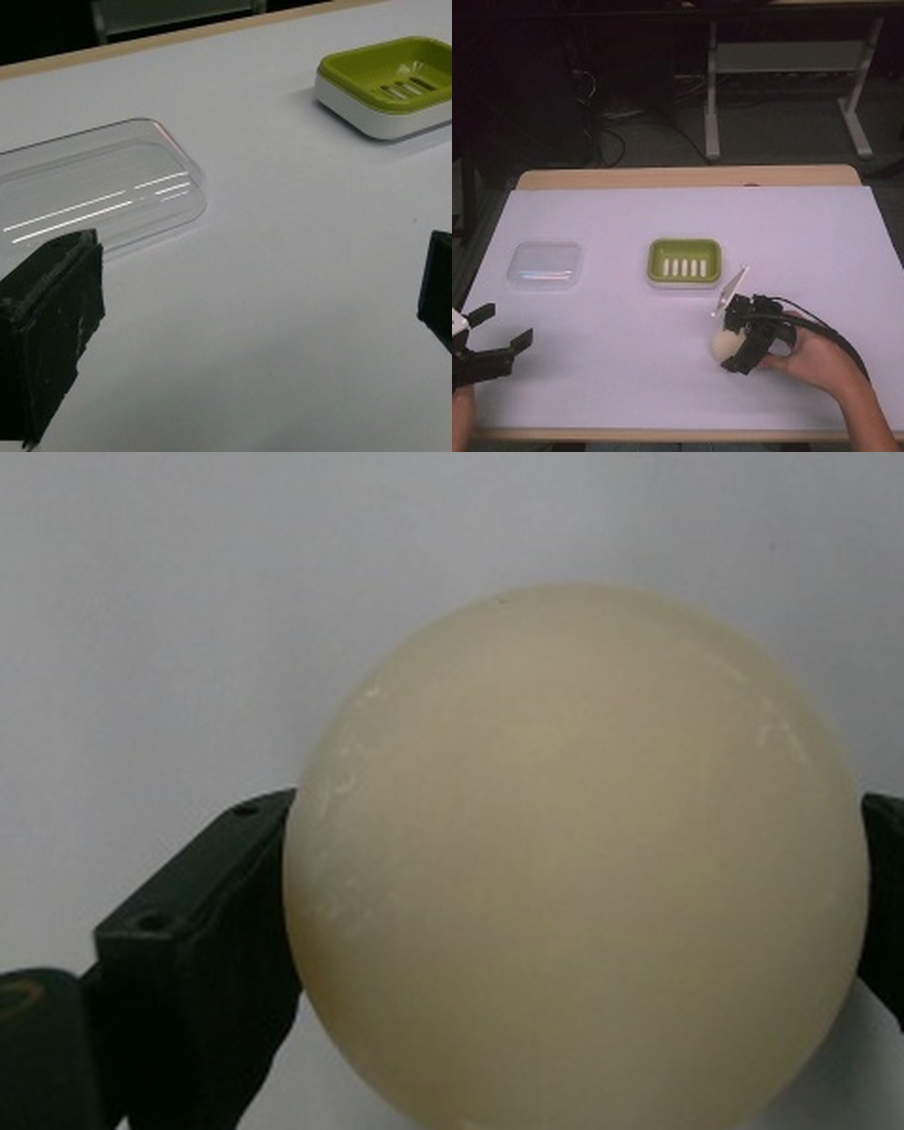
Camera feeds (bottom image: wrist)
How far off is the cream soap ball at pixel 577,875 from whoever took this picture (cm)? Number only.
6
How far off is the surface at 518,1026 from whoever took this picture (cm)? Number only.
6
How far off is the surface at 481,950 from whoever took this picture (cm)? Number only.
6
How far off is the surface at 47,743 from whoever took this picture (cm)? Number only.
12
How far off is the surface at 291,604 from whoever took this picture (cm)? Number only.
12
How far off is the surface at 754,1085 from whoever took this picture (cm)? Number only.
6
I need to know which of the surface at 827,487 and the surface at 639,937 is farther from the camera.
surface at 827,487
what's the real distance the surface at 518,1026 to the surface at 754,1085
(in cm) Number only.
2
